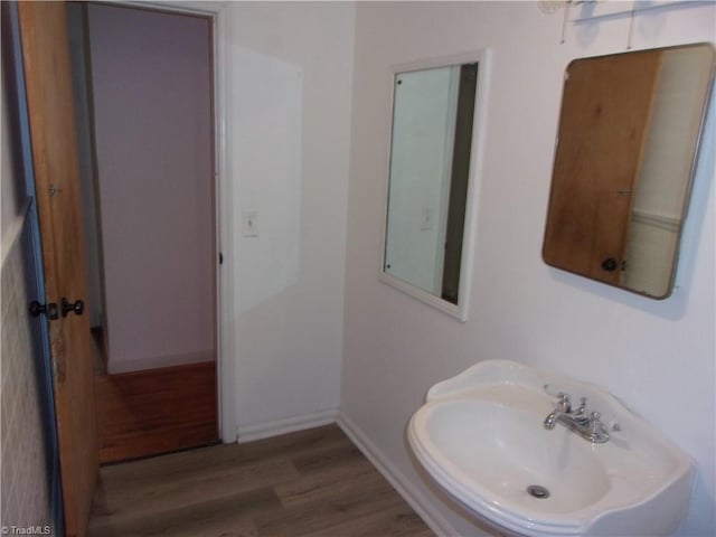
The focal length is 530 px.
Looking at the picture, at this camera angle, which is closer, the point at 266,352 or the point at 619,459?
the point at 619,459

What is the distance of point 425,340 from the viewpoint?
85.3 inches

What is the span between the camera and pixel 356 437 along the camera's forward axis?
2.77 m

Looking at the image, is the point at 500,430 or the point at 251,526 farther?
the point at 251,526

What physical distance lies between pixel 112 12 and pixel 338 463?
280cm

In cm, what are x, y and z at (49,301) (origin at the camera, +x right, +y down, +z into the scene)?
(-91, 10, 158)

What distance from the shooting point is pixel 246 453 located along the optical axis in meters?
2.64

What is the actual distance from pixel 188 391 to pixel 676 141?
9.55 feet

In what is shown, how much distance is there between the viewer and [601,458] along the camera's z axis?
132 cm

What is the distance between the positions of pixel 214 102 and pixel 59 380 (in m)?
1.31

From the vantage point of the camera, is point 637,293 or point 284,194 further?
point 284,194

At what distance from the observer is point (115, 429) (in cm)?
280

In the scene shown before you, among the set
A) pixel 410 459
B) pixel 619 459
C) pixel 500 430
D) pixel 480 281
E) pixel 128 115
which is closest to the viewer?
pixel 619 459

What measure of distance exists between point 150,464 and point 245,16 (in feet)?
6.81

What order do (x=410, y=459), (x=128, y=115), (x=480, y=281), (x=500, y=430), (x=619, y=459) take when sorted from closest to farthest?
(x=619, y=459), (x=500, y=430), (x=480, y=281), (x=410, y=459), (x=128, y=115)

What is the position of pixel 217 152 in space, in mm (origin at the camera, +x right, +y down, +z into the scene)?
(-622, -513, 2365)

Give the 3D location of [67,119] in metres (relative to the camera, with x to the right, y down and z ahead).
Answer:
(-1.00, -0.51, 1.84)

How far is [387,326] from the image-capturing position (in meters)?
2.43

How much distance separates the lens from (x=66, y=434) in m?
1.64

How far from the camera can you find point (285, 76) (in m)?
2.43

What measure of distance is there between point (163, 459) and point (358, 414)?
0.97 m

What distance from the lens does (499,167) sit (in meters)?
1.73

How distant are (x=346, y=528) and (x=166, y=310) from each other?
6.71ft
